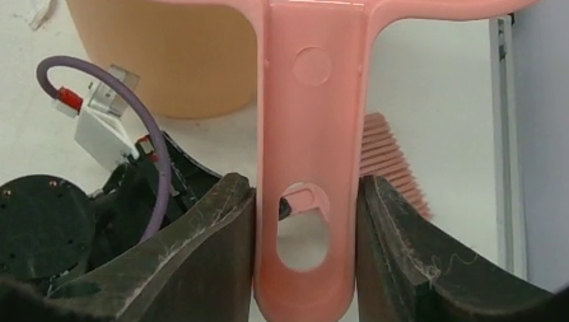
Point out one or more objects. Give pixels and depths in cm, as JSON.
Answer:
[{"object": "handle", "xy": [311, 102], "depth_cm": 12.7}]

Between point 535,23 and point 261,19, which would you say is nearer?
point 261,19

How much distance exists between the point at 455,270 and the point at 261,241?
32 millimetres

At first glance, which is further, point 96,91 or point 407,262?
point 96,91

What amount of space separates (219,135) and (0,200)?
28.2 centimetres

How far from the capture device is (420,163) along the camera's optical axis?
57.8 cm

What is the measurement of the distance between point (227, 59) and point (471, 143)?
0.295 meters

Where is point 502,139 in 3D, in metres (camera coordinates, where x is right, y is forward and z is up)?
(0.248, 0.615, 0.025)

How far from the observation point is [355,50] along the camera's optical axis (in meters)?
0.123

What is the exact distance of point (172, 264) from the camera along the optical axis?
0.275 ft

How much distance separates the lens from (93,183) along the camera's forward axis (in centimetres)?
51.9

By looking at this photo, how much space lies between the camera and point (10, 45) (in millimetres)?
564

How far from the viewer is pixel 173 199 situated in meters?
0.394

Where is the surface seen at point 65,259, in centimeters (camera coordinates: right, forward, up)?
(-11.0, 29.0, -4.9)

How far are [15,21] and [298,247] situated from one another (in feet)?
1.804

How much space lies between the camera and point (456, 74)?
2.076ft

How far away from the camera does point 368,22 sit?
12.2cm

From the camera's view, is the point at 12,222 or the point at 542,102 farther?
the point at 542,102
